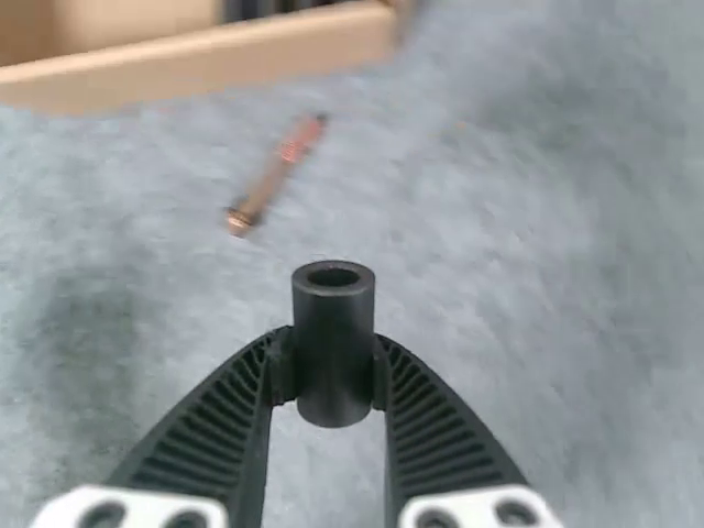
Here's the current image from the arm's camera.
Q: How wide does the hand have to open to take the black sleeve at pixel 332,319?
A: Maybe 0.020 m.
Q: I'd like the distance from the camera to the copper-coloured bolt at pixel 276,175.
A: About 0.267 m.
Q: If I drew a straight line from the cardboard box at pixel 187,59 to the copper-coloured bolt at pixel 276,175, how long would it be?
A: It comes to 0.073 m.
